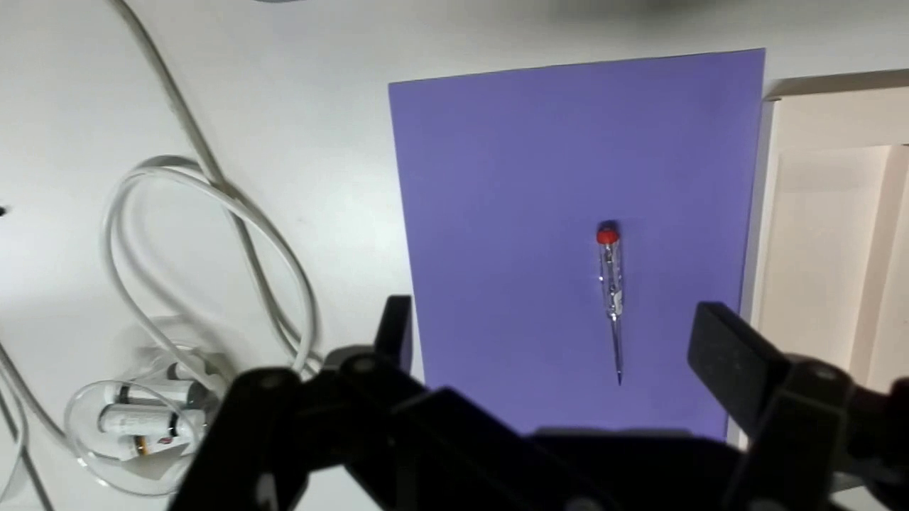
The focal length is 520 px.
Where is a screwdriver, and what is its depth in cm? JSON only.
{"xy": [611, 283], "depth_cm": 40.3}
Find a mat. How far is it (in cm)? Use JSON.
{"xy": [497, 199], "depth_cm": 39.9}
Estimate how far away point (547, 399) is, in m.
0.453
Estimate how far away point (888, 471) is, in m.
0.113
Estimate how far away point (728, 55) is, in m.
0.349
